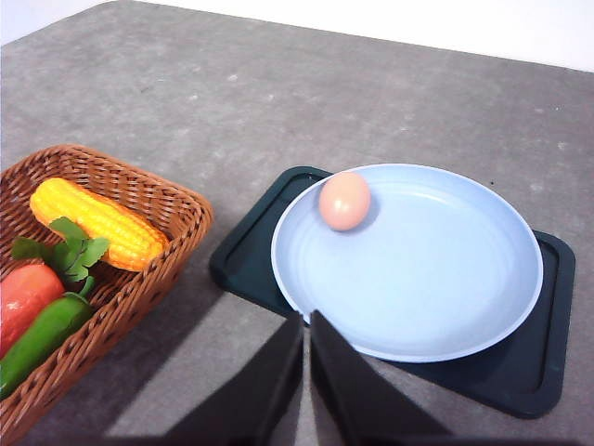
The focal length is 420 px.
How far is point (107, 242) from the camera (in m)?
0.310
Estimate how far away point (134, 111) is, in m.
0.537
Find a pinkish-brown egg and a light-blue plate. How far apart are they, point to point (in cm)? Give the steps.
Pinkish-brown egg: pixel (345, 195), depth ≈ 34.6 cm
Light-blue plate: pixel (436, 278), depth ≈ 32.7 cm
Difference in the image plane ≈ 9.5 cm
Depth difference = 34.6 − 32.7 = 1.9 cm
Straight-line distance = √(difference in the image plane² + depth difference²) = √(9.5² + 1.9²) = 9.7 cm
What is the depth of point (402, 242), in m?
0.355
